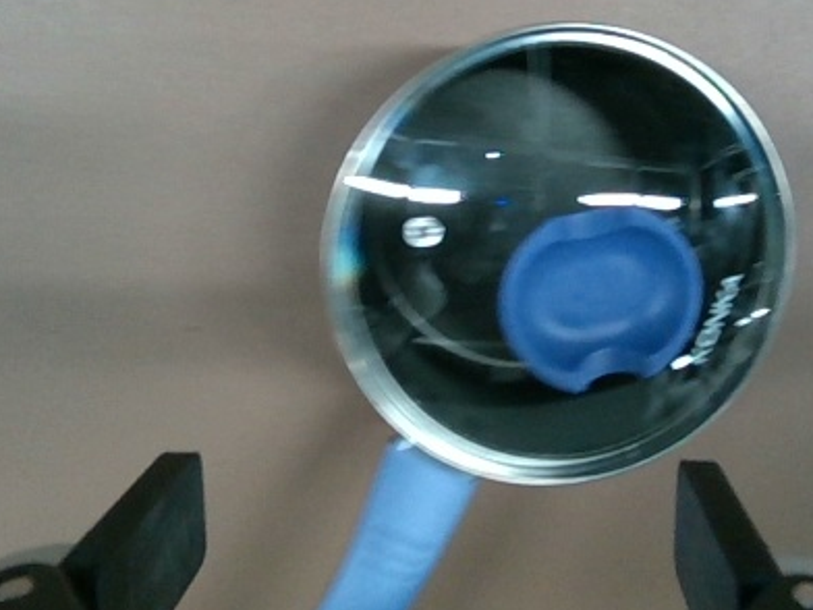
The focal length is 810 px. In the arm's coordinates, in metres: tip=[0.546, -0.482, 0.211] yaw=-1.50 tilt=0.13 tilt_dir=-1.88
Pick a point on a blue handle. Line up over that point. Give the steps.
Blue handle: at (372, 577)
Spot straight below the gripper: (420, 322)
Error right in the image ≈ -0.021 m
Error up in the image ≈ -0.095 m
Image right, in the arm's axes = (cos(yaw), sin(yaw)) = (cos(-1.50), sin(-1.50)) = (0.071, -0.997)
Image up, in the arm's axes = (-sin(yaw), cos(yaw)) = (0.997, 0.071)
Move = error right × image right + error up × image up = -0.021 × (0.071, -0.997) + (-0.095) × (0.997, 0.071) = (-0.096, 0.014) m
Goal = tip + move = (0.546, -0.482) + (-0.096, 0.014) = (0.450, -0.468) m
Distance to move = √((-0.096)² + 0.014²) = 0.097 m
Already lined up (within 0.02 m)? 0.097 ≥ 0.02, so no
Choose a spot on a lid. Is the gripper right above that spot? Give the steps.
Lid: at (446, 279)
Spot straight below the gripper: (420, 322)
Error right in the image ≈ 0.011 m
Error up in the image ≈ 0.014 m
Image right, in the arm's axes = (cos(yaw), sin(yaw)) = (cos(-1.50), sin(-1.50)) = (0.071, -0.997)
Image up, in the arm's axes = (-sin(yaw), cos(yaw)) = (0.997, 0.071)
Move = error right × image right + error up × image up = 0.011 × (0.071, -0.997) + 0.014 × (0.997, 0.071) = (0.015, -0.010) m
Goal = tip + move = (0.546, -0.482) + (0.015, -0.010) = (0.561, -0.492) m
Distance to move = √(0.015² + (-0.010)²) = 0.018 m
Lined up (within 0.02 m)? 0.018 < 0.02, so yes
